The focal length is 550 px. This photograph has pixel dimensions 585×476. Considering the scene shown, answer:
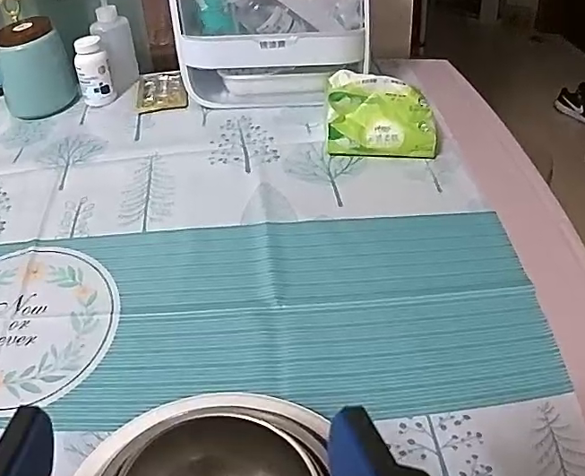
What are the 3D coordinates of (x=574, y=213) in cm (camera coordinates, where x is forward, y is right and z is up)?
(170.1, 97.4, 9.4)

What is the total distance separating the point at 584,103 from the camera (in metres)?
2.157

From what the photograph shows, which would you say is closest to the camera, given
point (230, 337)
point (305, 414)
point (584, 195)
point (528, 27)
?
point (305, 414)

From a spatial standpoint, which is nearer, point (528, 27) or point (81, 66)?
point (81, 66)

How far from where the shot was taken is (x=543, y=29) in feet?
9.851

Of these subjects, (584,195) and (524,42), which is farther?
(524,42)

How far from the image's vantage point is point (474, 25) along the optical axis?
2.944 metres

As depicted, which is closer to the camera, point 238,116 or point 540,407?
point 540,407

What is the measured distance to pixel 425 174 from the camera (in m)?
0.626

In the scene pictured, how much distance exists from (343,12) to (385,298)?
38.1cm

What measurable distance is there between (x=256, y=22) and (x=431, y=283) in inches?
14.85

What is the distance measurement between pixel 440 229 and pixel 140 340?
318 millimetres

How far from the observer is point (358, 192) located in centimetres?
59.9

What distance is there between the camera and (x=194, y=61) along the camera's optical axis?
66.8 centimetres

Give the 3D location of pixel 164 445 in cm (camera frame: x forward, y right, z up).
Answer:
(27.3, -6.6, -11.2)

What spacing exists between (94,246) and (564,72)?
9.011 ft

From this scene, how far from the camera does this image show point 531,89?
2.355 meters

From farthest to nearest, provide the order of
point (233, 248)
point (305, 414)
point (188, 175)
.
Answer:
point (188, 175), point (233, 248), point (305, 414)

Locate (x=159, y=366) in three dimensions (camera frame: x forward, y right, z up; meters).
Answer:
(0.433, -0.109, -0.106)

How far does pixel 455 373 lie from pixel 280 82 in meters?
0.443

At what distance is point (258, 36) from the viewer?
2.116 feet

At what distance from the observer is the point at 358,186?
1.995 feet

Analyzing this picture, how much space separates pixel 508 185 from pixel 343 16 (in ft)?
0.949
